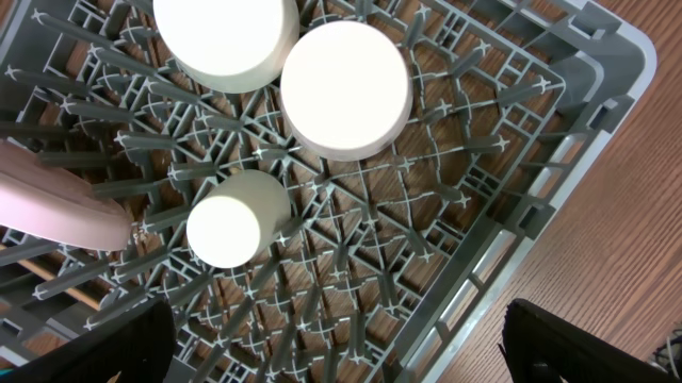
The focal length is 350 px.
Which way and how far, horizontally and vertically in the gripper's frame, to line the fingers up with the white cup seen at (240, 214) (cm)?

left by 7.4 cm, down by 5.2 cm

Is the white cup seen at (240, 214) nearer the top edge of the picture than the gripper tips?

yep

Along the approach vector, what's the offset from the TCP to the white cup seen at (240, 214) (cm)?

15.4 cm

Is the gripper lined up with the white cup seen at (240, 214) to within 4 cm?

nope

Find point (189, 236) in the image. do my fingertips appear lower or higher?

lower

